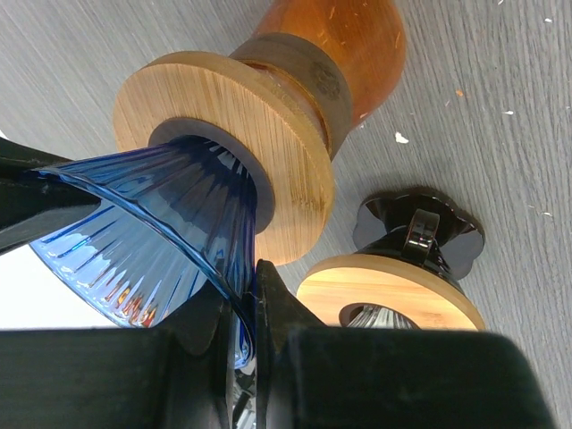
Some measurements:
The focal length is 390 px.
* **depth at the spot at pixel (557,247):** 28 cm.
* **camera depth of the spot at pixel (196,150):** 14 cm.
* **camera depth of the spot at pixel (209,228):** 11 cm.
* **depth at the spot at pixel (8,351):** 3 cm.
